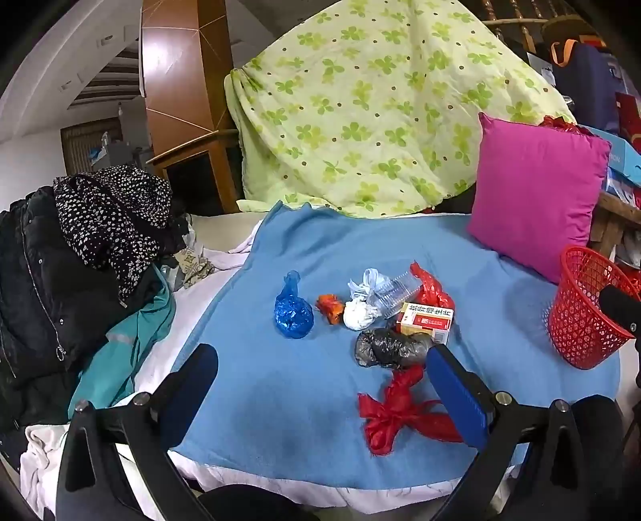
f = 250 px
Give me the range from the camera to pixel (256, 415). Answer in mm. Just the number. 309
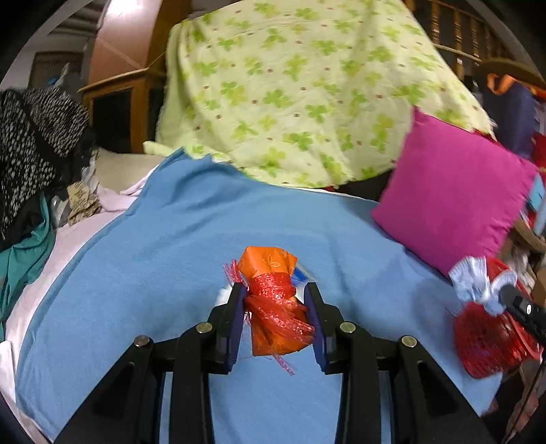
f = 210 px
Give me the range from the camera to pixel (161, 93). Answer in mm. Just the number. 731
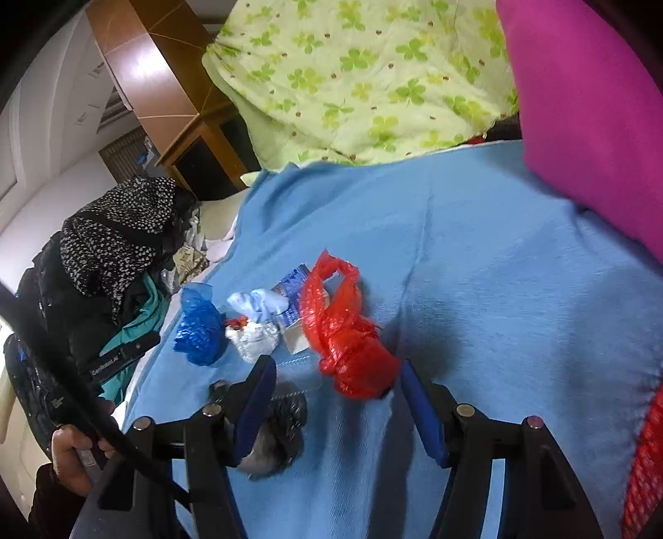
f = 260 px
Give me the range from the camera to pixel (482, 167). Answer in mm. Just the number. 373
